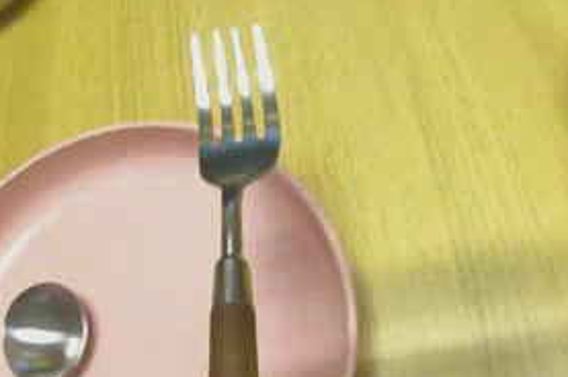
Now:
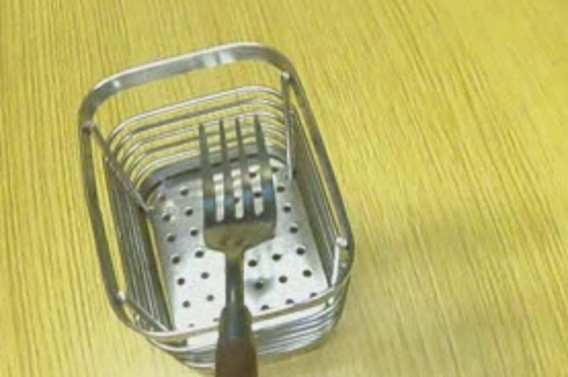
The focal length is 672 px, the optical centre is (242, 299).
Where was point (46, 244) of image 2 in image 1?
[477, 123]
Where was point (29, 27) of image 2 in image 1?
out of view
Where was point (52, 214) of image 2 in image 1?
[477, 94]
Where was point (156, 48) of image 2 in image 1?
out of view
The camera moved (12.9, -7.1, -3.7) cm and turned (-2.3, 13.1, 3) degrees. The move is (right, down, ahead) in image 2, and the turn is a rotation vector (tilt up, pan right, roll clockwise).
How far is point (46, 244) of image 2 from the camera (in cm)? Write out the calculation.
In image 1: (477, 123)
Lens distortion: too large to triangulate
Depth by eye ≈ 31.7 cm
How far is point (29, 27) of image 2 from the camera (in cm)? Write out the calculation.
In image 1: out of view, so can't triangulate
Depth by eye ≈ 36.7 cm
